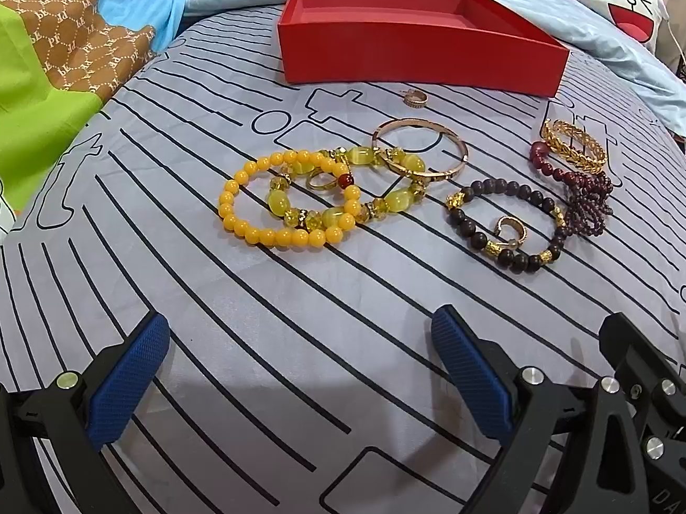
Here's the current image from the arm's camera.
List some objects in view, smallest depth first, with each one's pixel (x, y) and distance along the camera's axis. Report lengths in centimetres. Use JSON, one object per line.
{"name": "black bead bracelet", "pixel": [506, 255], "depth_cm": 12.2}
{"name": "gold ring", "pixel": [510, 221], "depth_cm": 13.7}
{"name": "yellow bead bracelet", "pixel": [314, 228], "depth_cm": 14.5}
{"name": "gold ring", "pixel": [386, 156], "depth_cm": 16.9}
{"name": "gold ring", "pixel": [417, 99], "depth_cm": 20.7}

